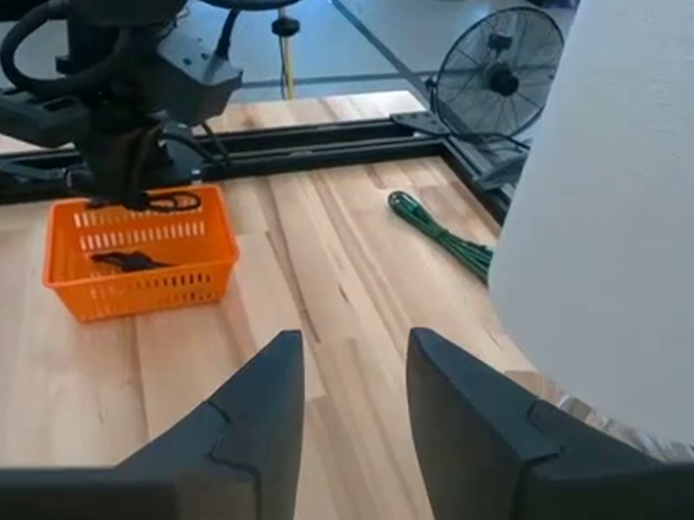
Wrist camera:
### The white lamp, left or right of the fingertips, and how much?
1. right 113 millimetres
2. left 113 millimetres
1

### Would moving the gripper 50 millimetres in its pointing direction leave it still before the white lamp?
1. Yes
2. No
1

